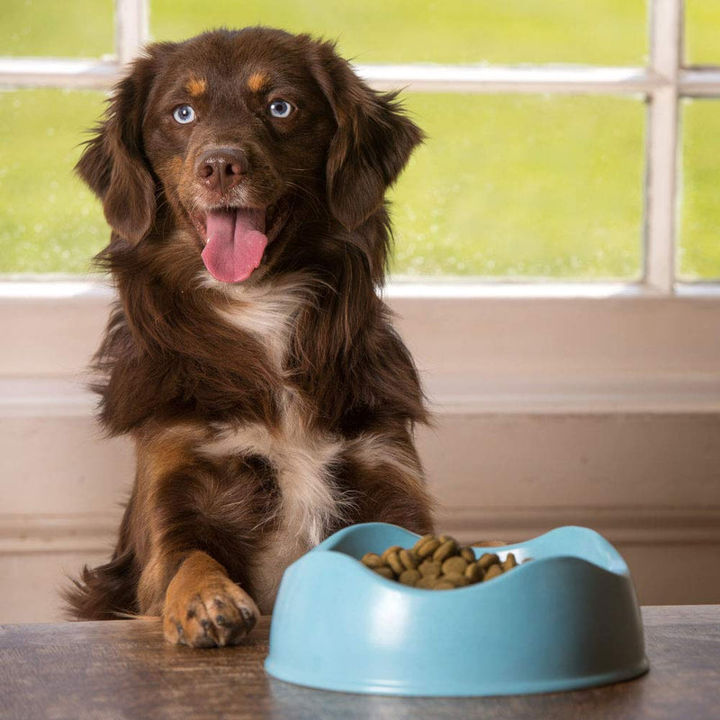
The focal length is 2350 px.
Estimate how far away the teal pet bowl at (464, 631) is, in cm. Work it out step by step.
Endpoints: (273, 607), (640, 614)
Actual span ≈ 19.8 cm
Span in the image = √((640 − 273)² + (614 − 607)²) = 367 px
Distance from the camera = focal length × actual span ÷ span in the image = 2350 × 19.8 ÷ 367 = 126.8 cm
